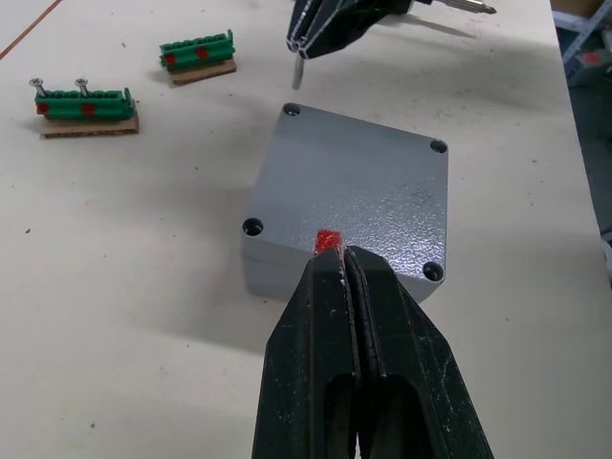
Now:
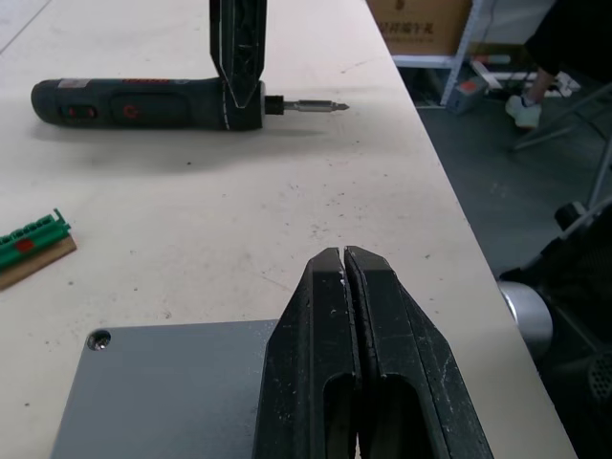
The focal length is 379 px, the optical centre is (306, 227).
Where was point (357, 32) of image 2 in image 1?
out of view
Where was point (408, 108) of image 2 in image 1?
[549, 32]
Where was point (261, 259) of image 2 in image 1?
[389, 121]
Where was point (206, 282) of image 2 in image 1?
hidden
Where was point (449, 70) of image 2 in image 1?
[577, 34]
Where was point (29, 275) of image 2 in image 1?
[198, 80]
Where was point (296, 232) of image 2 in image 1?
[422, 109]
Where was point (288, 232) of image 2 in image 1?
[415, 107]
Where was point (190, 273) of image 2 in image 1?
hidden
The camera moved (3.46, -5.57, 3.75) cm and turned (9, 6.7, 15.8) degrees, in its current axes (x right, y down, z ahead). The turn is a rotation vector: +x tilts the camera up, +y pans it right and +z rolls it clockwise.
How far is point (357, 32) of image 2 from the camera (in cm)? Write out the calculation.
Same point in image 1: out of view, so can't triangulate
Depth by eye ≈ 43.2 cm
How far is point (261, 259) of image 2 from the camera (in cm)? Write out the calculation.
Same point in image 1: (389, 121)
Lens distortion: small
Corrected for the turn = (389, 121) rotated by (-9, -6.7, -15.8) degrees = (320, 172)
Parallax in y = 172 - 259 = -87 px
Pixels from centre = 172 - 227 = -55 px
Depth = (focal length × move down - pixels from centre × move ahead) / parallax = (379 × (-5.57) - (-55) × 3.75) / (-87) = (-2111.03 - (-206.25)) / (-87) = -1904.78 / (-87) = 21.9 cm
